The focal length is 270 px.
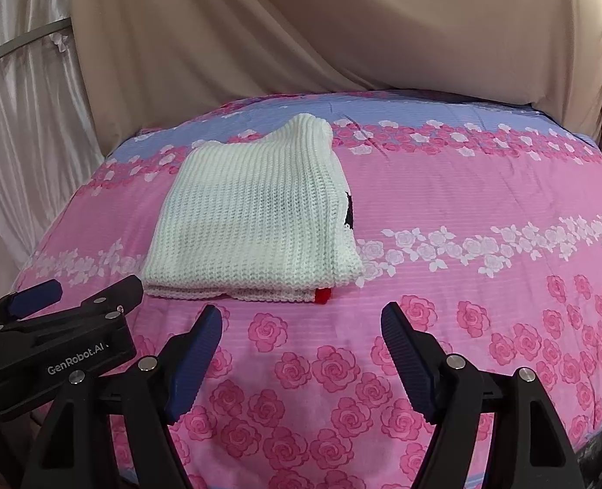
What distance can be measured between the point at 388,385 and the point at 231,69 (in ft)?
2.322

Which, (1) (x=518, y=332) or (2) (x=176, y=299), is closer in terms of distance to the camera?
(1) (x=518, y=332)

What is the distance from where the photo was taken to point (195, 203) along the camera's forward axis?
271 mm

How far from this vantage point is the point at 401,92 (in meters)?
0.591

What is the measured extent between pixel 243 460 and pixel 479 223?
35.5 centimetres

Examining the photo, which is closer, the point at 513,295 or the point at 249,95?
the point at 513,295

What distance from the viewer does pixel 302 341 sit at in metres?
0.222

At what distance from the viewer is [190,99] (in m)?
0.592

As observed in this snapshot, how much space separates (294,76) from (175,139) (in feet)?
1.080

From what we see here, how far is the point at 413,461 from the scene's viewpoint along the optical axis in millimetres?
137

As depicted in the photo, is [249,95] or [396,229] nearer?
[396,229]

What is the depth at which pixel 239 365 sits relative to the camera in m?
0.211

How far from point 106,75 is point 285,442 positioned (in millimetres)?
798

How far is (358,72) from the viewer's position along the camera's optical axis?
0.568 meters

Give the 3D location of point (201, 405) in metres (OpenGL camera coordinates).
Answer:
(-0.084, -0.135, -0.186)

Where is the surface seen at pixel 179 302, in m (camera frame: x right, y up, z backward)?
(-0.127, -0.061, -0.257)

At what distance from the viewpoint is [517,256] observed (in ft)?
0.809

